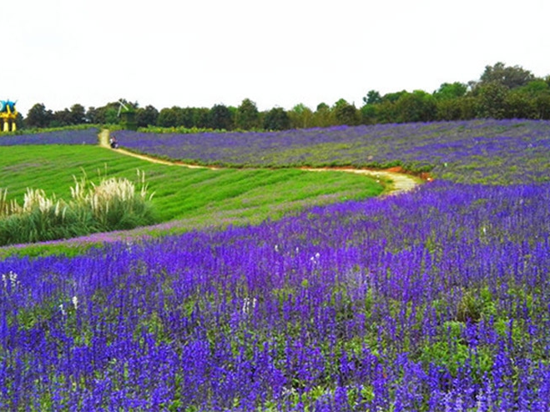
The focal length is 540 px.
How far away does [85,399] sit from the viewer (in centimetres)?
344

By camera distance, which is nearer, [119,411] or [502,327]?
[119,411]

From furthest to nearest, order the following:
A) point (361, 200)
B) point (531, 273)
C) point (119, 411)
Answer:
point (361, 200) → point (531, 273) → point (119, 411)

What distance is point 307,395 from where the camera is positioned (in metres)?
3.62

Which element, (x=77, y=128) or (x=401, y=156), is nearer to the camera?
(x=401, y=156)

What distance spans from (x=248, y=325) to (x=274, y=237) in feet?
13.5

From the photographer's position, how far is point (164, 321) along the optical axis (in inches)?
199

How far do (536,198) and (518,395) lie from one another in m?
7.68

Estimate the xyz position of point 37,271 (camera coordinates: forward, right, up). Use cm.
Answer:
(759, -332, -92)

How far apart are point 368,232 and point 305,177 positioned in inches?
576

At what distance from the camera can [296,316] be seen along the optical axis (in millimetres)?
4859

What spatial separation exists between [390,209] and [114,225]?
10.1 metres

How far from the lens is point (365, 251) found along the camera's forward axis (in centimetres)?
699

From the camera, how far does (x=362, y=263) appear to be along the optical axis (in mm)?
6439

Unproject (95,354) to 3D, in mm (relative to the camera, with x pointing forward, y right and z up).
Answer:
(4371, -1448, -1202)

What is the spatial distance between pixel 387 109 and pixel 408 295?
187ft

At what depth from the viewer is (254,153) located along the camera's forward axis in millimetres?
34534

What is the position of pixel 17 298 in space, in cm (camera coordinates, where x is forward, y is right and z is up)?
(608, -289, -105)

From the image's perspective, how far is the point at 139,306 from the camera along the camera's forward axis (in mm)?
5597

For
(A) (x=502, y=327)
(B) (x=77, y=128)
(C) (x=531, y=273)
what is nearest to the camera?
(A) (x=502, y=327)

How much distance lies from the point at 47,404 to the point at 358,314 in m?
2.58

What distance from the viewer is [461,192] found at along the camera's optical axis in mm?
12139

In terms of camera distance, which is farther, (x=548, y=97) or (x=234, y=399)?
(x=548, y=97)
